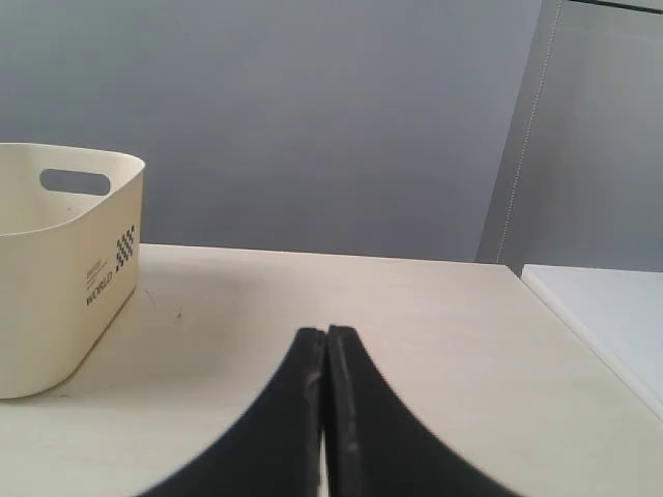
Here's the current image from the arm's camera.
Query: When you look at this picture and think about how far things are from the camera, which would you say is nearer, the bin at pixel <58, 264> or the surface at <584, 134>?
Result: the bin at pixel <58, 264>
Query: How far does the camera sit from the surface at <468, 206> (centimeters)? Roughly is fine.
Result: about 105 centimeters
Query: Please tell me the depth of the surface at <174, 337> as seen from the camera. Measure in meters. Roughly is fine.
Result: about 0.50 meters
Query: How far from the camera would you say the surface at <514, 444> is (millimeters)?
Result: about 417 millimeters
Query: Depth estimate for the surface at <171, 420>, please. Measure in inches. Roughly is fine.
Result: about 16 inches
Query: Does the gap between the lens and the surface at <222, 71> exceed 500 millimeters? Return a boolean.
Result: true
